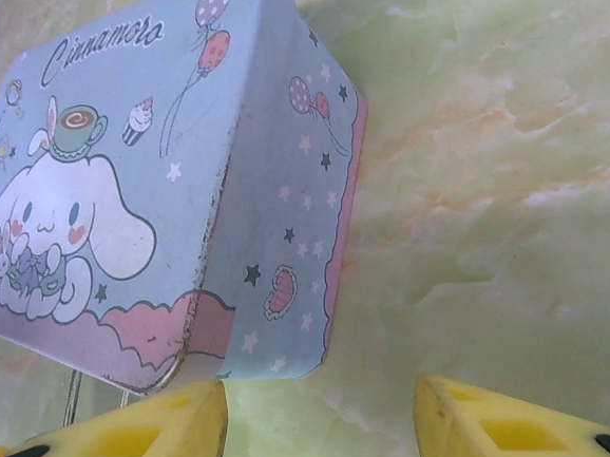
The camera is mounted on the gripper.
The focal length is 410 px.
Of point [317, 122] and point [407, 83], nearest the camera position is point [317, 122].
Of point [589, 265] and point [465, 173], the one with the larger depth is point [465, 173].
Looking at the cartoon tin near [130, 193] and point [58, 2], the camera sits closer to the cartoon tin near [130, 193].
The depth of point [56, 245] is 139 millimeters.
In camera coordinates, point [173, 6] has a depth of 139 millimeters.
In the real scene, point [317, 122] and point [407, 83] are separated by 53 millimeters, point to point.
